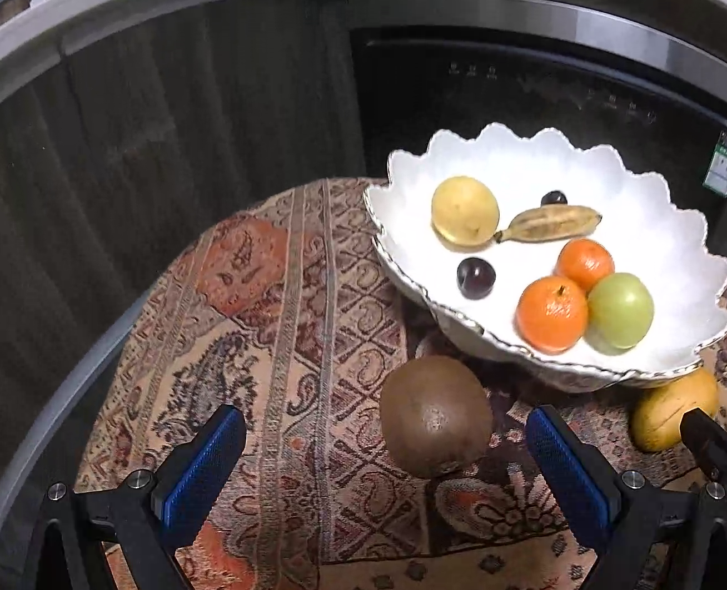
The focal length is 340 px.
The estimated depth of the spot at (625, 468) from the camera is 5.4 inches.
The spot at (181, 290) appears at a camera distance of 11.6 inches.
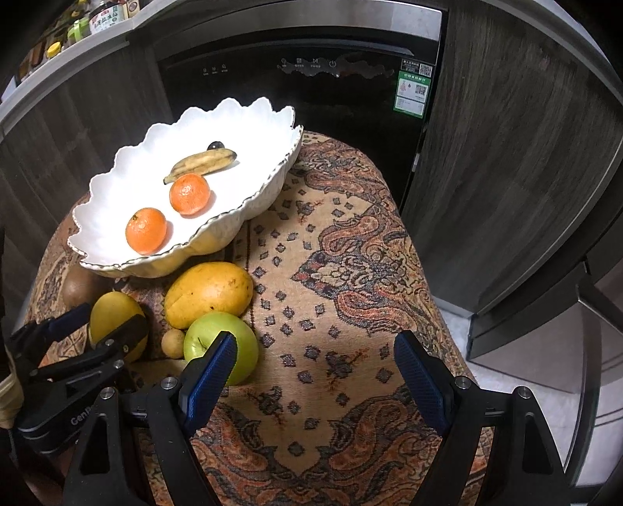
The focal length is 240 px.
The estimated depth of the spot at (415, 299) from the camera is 7.6 inches.
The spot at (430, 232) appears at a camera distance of 17.6 inches.
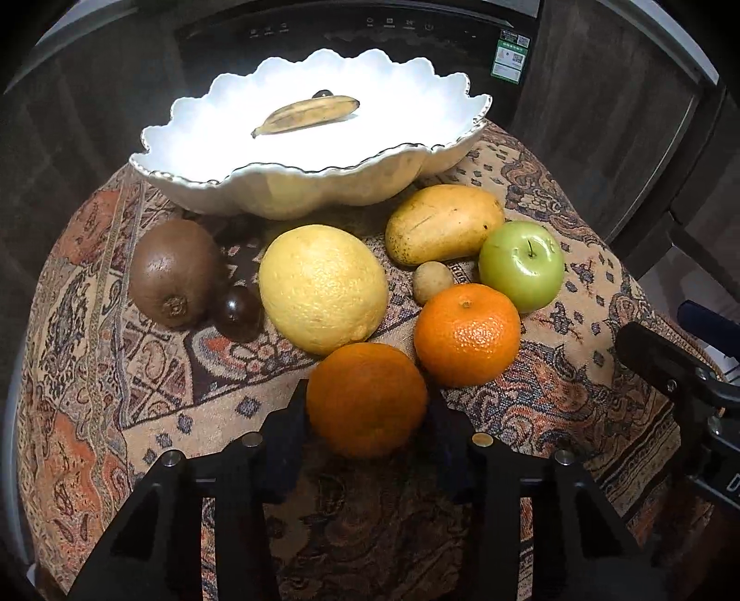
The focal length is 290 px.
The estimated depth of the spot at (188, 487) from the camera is 2.3 inches.
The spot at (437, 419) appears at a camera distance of 3.5 inches.
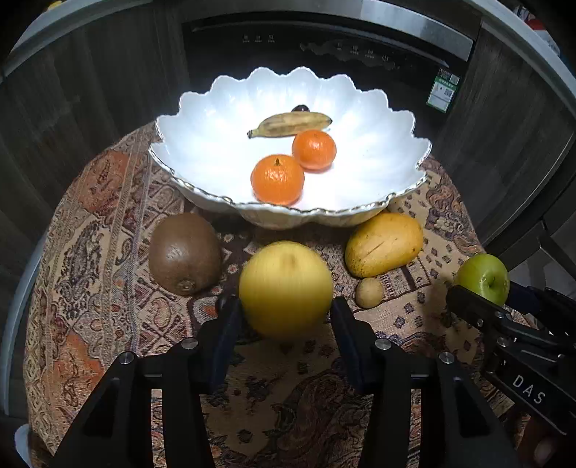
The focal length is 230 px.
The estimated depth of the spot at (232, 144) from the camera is 10.0 inches.
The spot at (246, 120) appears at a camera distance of 10.9 inches.
